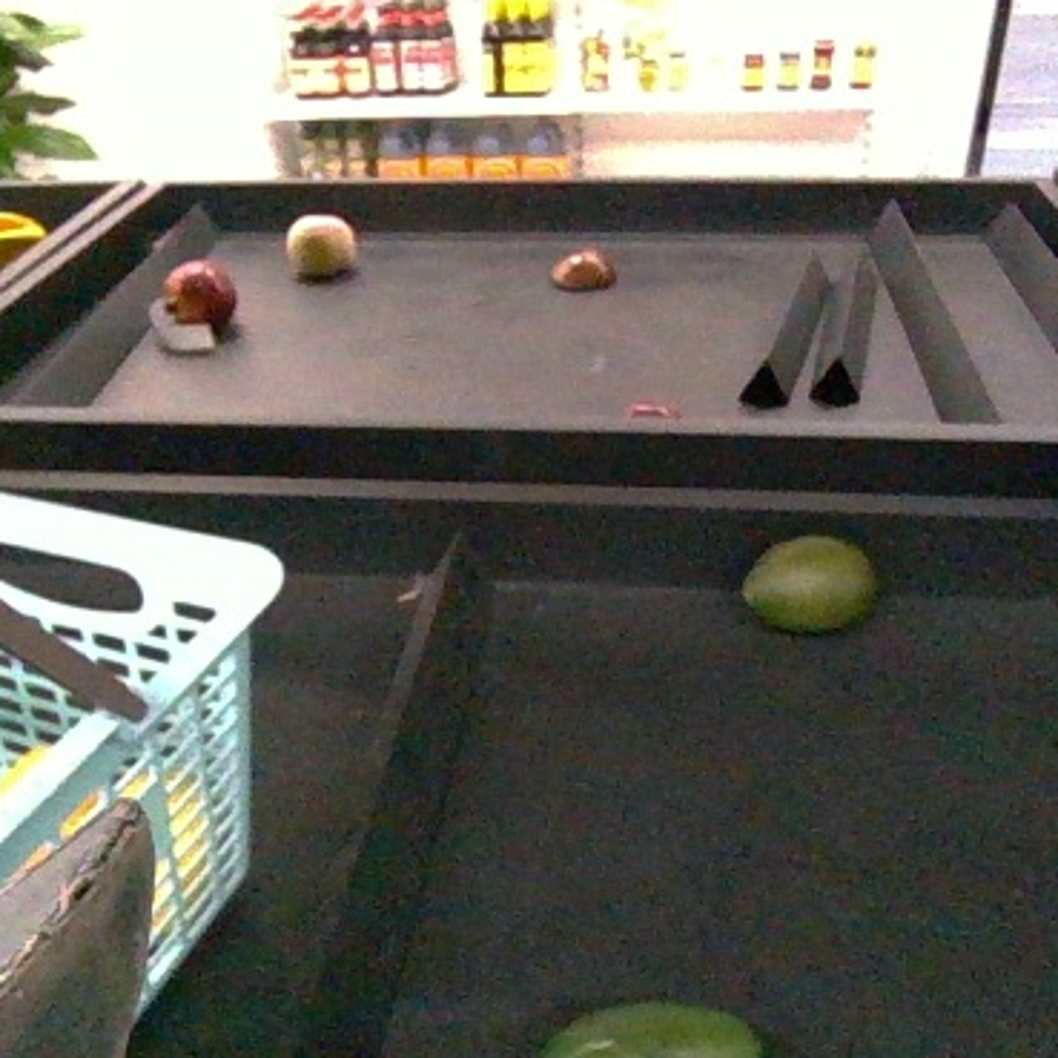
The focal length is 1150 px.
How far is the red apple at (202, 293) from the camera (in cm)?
119.6
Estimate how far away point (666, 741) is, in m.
0.728
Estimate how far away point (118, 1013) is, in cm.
9.1
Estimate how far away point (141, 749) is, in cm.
46.8
